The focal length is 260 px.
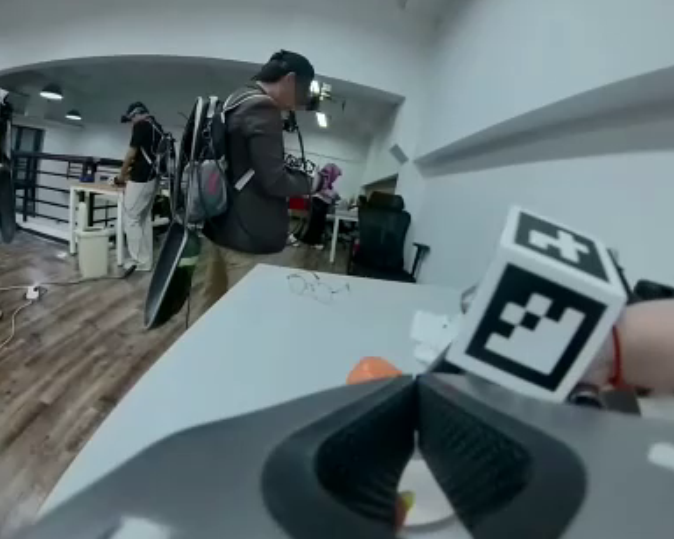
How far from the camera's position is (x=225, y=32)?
6.621 feet

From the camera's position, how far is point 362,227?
2251 millimetres

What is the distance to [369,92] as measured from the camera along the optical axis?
7.496ft

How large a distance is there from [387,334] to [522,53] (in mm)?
1272

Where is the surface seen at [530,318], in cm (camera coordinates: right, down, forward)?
(7.6, 2.2, 8.8)

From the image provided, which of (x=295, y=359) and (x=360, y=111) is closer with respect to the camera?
(x=295, y=359)

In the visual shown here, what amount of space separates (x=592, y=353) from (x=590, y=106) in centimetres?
95.6

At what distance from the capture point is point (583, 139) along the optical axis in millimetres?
592

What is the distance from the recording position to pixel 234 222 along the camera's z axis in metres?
0.967

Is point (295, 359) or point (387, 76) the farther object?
point (387, 76)

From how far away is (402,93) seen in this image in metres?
2.159

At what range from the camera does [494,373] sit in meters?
0.102

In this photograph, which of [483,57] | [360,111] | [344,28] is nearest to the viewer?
[483,57]

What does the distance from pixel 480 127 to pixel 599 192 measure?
73.2cm

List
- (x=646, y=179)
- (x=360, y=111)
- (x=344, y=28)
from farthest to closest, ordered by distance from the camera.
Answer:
(x=360, y=111) > (x=344, y=28) > (x=646, y=179)

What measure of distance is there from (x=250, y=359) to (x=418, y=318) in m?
0.371

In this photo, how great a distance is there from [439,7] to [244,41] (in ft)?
6.283

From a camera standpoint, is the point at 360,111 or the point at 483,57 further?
the point at 360,111

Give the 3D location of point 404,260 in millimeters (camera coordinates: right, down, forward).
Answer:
(594, -74, 2302)

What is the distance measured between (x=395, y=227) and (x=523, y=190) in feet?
4.430

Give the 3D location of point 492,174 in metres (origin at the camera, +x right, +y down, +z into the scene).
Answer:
(0.798, -0.499, 1.169)

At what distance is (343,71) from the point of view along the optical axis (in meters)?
2.118

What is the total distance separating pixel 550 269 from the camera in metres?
0.079
